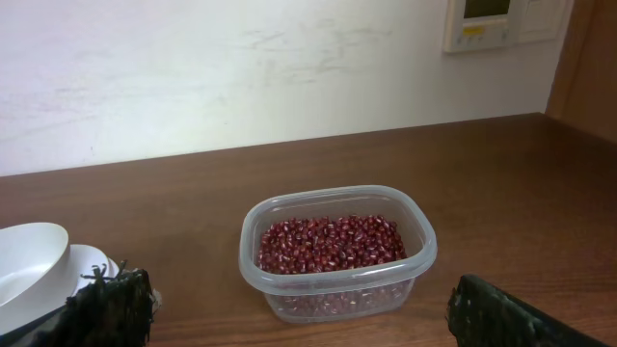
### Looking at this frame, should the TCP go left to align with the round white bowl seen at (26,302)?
yes

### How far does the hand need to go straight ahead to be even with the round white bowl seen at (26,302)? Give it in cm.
9.2

